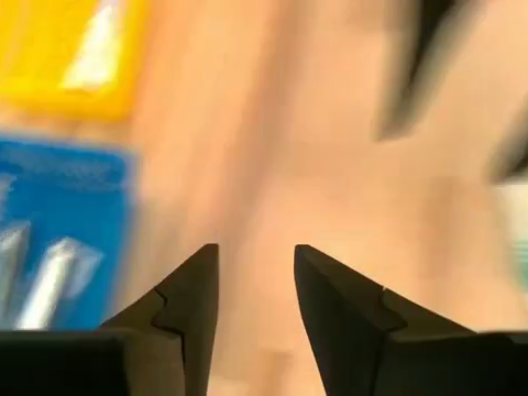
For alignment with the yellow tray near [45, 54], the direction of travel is left.
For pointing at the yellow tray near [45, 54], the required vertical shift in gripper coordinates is up.
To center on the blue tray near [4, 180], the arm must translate left.
